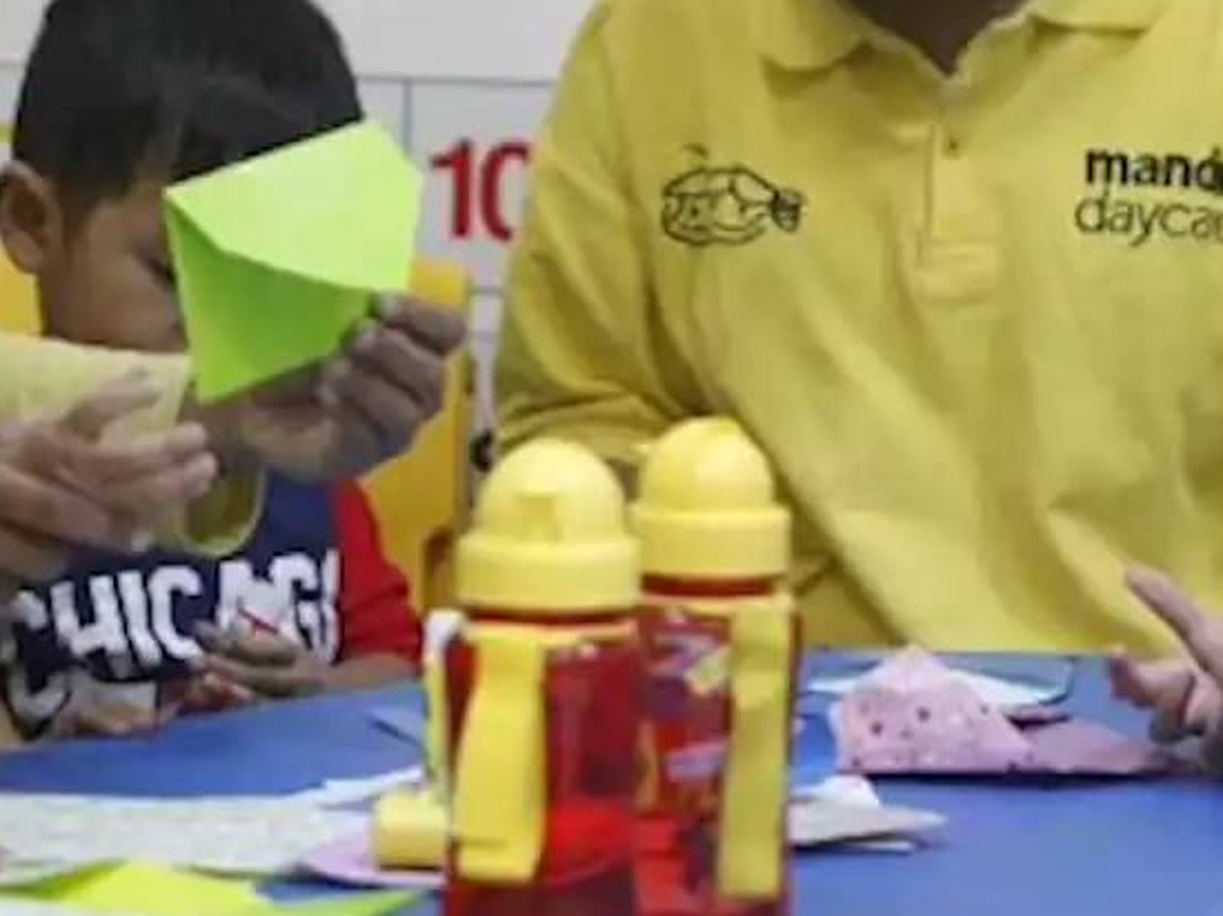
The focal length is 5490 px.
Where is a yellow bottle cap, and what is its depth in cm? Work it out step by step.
Location: (550, 536)
Edge pixels: (452, 596), (621, 494)
Apparent span = sqrt((621 - 452)^2 + (596 - 494)^2) = 197 px
True span ≈ 6.2 cm
Depth = focal length * true span / apparent span = 5490 * 6.2 / 197 = 172.8 cm
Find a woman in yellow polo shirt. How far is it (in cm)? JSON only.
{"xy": [990, 127], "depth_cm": 266.7}
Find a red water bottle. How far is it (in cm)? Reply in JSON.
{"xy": [541, 730], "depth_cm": 171.4}
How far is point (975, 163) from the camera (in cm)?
266.2
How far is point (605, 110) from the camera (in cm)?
279.8
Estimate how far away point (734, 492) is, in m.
1.80
